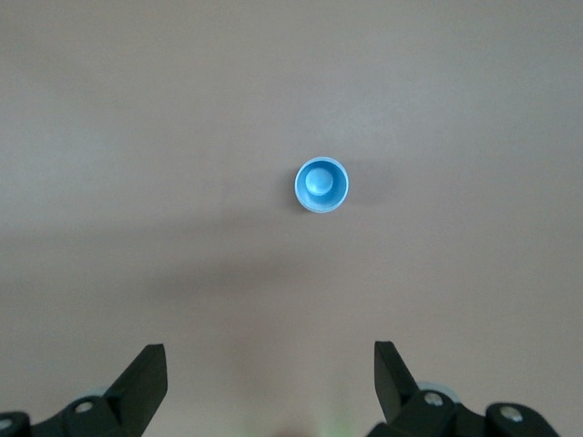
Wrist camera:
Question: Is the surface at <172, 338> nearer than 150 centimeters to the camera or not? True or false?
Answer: true

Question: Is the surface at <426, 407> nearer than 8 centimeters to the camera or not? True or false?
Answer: false

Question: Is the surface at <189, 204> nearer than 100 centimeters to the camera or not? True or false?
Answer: true

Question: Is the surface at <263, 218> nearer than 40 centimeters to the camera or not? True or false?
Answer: false

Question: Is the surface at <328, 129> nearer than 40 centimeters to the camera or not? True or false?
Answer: false

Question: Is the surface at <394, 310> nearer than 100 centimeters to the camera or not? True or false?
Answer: true

